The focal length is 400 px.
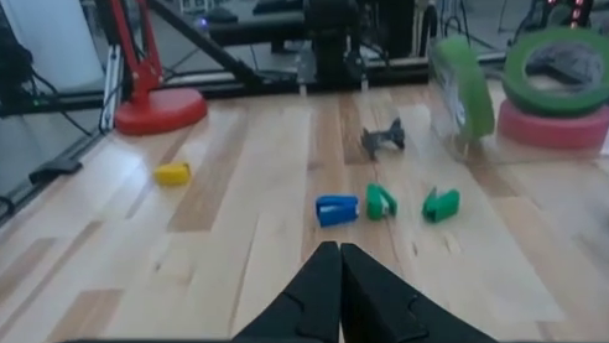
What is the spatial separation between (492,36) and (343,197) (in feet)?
12.153

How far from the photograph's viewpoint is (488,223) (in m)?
0.346

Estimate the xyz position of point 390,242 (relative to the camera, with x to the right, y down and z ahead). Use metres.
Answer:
(0.072, 0.059, 0.336)

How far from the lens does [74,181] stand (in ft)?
1.624

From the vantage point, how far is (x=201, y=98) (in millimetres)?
663

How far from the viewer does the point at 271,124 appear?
1.983 feet

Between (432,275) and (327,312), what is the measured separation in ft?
0.836

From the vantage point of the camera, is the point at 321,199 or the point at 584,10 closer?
the point at 321,199

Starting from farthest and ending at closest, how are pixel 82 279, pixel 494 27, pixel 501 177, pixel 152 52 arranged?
pixel 494 27 > pixel 152 52 > pixel 501 177 > pixel 82 279

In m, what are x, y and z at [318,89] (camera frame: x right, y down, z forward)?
(0.025, -0.144, 0.725)

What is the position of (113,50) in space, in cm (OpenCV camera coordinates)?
(-31.0, -19.6, 65.9)

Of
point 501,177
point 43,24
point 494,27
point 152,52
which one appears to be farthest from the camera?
point 494,27

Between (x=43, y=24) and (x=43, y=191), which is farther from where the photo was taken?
(x=43, y=24)

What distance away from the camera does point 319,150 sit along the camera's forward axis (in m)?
0.510

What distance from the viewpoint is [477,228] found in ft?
1.124

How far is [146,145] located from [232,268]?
324 mm

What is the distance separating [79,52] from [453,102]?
362.3cm

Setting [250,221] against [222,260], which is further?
[250,221]

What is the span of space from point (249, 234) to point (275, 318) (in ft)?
1.008

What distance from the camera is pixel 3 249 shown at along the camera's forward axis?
37.8 centimetres

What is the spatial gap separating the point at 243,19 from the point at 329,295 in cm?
116.6

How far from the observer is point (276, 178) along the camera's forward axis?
45.3 centimetres

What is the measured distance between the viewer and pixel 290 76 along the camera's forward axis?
753 millimetres
